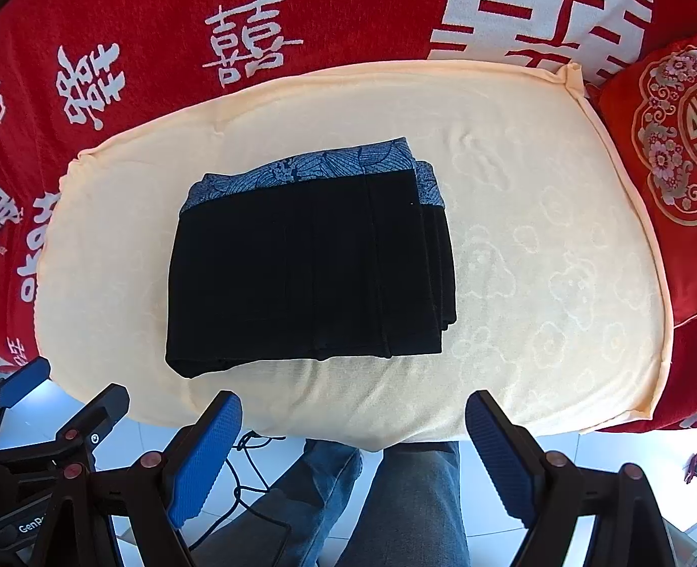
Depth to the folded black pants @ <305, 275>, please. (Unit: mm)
254 mm.

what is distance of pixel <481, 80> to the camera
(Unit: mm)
359 mm.

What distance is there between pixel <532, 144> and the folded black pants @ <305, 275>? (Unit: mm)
329 mm.

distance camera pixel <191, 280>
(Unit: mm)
280 mm.

